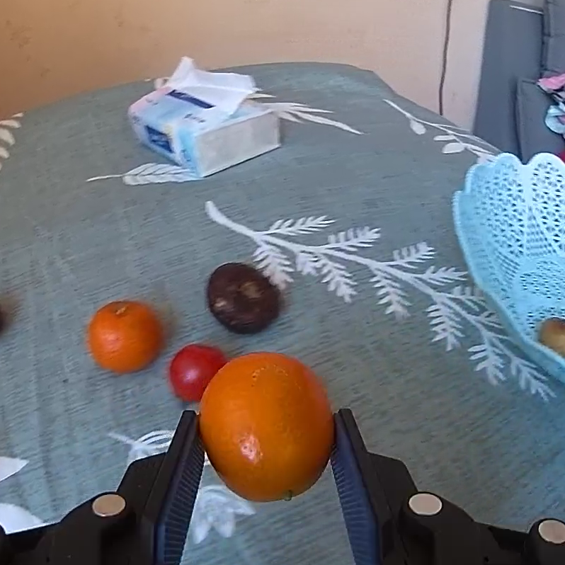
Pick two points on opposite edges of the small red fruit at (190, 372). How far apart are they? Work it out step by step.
Physical size ~ 2.8 cm
Edge pixels: (175, 394), (209, 345)
Size in the image = sqrt((209 - 175)**2 + (394 - 345)**2) = 60 px
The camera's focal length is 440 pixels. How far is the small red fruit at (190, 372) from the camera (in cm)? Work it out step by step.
Distance = focal length * physical size / size in the image = 440 * 2.8 / 60 = 20.5 cm
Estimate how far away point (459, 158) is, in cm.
37.7
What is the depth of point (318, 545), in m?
0.159
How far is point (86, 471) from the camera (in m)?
0.183
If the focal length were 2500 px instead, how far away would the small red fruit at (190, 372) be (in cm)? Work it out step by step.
Distance = focal length * physical size / size in the image = 2500 * 2.8 / 60 = 116.7 cm
